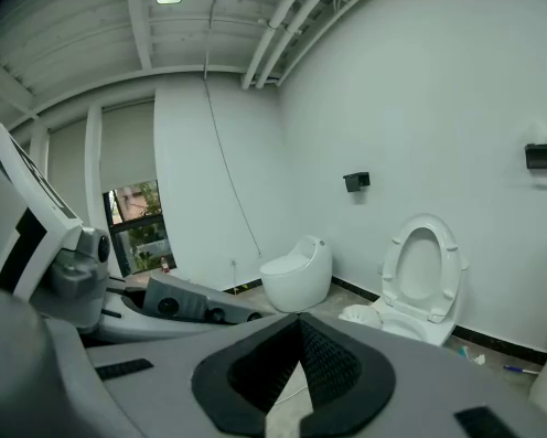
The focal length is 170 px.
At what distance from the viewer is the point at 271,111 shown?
2.090 meters

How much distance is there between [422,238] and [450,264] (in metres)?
0.178

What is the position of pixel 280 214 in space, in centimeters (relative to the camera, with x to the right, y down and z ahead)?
(9.0, -5.8, 214.0)

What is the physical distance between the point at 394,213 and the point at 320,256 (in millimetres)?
684

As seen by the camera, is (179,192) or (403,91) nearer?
(403,91)

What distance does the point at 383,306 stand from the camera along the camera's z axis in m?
0.650

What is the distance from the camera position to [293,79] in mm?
1726

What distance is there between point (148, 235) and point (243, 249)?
1.159m

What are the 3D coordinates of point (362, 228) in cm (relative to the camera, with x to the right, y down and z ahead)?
(72.6, 7.5, 124.1)

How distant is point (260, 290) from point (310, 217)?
3.444 ft

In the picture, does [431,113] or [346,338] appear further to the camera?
[431,113]

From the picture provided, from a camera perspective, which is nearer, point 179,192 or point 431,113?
point 431,113

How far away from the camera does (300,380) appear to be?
2.277ft

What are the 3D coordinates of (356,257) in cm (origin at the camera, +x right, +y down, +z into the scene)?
(73.8, 34.3, 133.7)

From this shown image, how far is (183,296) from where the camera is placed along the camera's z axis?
0.095 m

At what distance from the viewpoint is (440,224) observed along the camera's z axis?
470 millimetres

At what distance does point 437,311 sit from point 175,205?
226.0 cm

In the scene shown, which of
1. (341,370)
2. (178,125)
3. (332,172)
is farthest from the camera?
(178,125)

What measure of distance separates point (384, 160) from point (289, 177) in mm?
1329

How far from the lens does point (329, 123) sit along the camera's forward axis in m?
1.371

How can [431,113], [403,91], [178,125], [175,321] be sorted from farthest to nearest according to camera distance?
[178,125] → [403,91] → [431,113] → [175,321]

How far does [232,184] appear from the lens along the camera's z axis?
6.429 feet

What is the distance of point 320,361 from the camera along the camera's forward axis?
70mm
